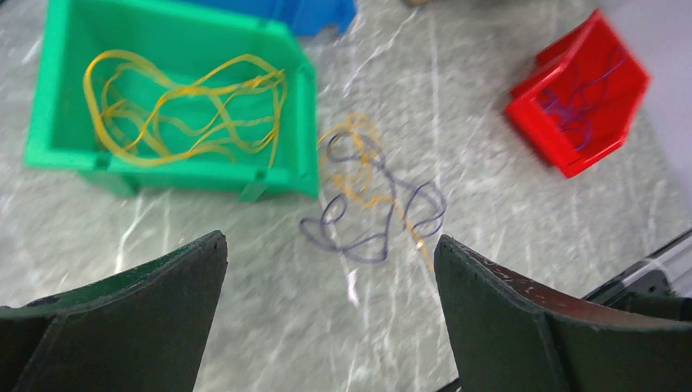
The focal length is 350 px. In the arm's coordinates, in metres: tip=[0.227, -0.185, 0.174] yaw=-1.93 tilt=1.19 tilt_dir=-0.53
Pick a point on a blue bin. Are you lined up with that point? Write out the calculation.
Blue bin: pixel (308, 15)
Where the gripper would land if lowered vertically: (261, 265)
Offset right in the picture ≈ 0.018 m
Offset up in the picture ≈ 0.220 m
Picture right, in the arm's axes = (cos(yaw), sin(yaw)) = (cos(-1.93), sin(-1.93)) = (-0.352, -0.936)
Picture up, in the arm's axes = (-sin(yaw), cos(yaw)) = (0.936, -0.352)
Move = offset right × picture right + offset up × picture up = 0.018 × (-0.352, -0.936) + 0.220 × (0.936, -0.352) = (0.200, -0.094) m
Goal = tip + move = (0.227, -0.185) + (0.200, -0.094) = (0.427, -0.279) m
Length of the move = √(0.200² + (-0.094)²) = 0.221 m
Lined up (within 0.02 m)? 0.221 ≥ 0.02, so no
